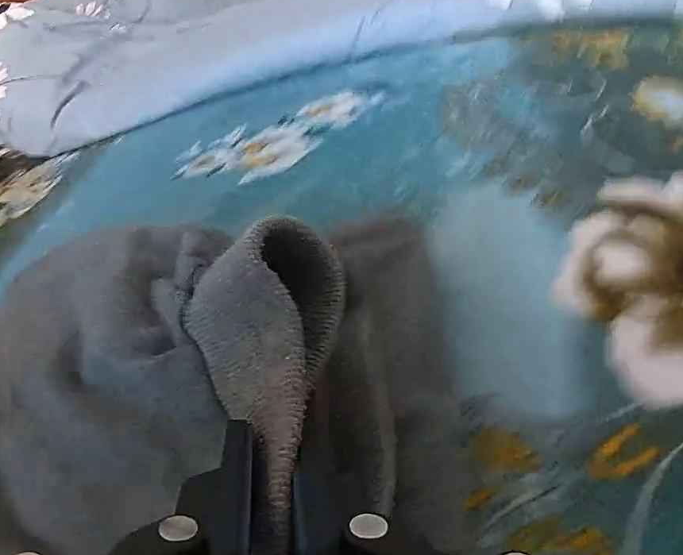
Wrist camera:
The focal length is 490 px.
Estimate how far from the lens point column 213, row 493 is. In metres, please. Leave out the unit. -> 0.082
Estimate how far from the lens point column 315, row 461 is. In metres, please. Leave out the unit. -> 0.095
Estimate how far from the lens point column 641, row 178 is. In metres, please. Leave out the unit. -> 0.258
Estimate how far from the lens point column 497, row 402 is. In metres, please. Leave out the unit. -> 0.190
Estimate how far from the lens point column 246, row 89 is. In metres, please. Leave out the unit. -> 0.616
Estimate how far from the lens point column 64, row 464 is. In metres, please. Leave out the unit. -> 0.140
